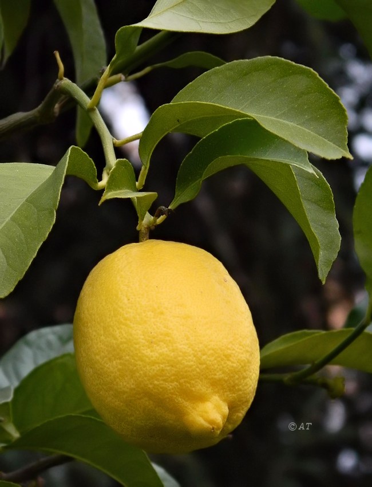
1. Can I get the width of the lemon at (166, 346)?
66 millimeters
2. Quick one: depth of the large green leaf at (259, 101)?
382 millimeters
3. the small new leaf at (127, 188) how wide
15 millimeters
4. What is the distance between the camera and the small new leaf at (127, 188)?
379 millimeters
